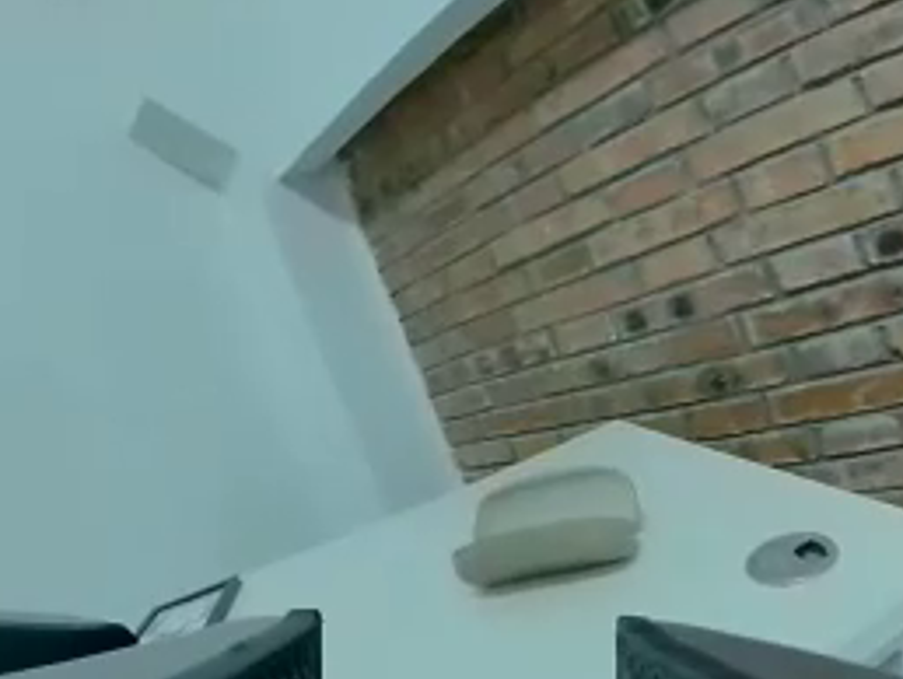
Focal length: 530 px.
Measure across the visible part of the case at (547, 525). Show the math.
Actual size: about 15.7 cm
Opposite edges: (462, 543), (637, 508)
Size in pixels = sqrt((637 - 462)^2 + (543 - 508)^2) = 178 px
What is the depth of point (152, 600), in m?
0.814
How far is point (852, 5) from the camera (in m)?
0.468
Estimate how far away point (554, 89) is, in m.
0.762
